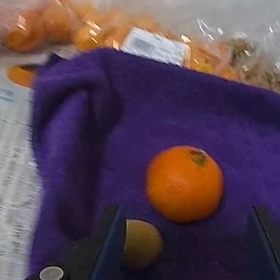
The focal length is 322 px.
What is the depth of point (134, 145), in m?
0.22
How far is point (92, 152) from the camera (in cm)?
18.8
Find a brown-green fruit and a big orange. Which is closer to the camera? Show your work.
Brown-green fruit: at (141, 244), depth ≈ 14.1 cm
Big orange: at (185, 183), depth ≈ 16.4 cm
Compare the depths: 14.1 < 16.4
Answer: brown-green fruit
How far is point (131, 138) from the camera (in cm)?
22.2
